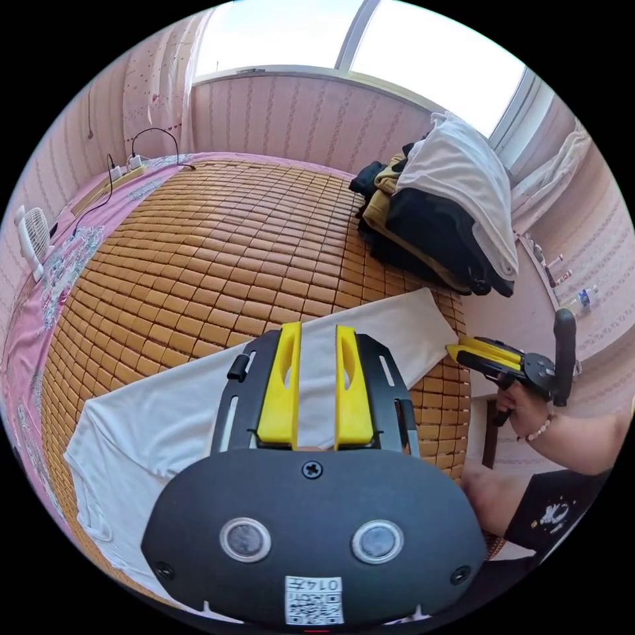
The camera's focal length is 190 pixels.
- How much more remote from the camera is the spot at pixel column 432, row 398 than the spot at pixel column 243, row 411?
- Approx. 0.180 m.
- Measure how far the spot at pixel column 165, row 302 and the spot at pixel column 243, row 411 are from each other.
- Approx. 0.258 m.
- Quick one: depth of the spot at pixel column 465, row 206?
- Approx. 0.175 m.
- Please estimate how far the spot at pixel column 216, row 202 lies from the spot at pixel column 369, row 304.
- Approx. 0.393 m.
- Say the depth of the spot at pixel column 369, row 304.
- Approx. 0.280 m.
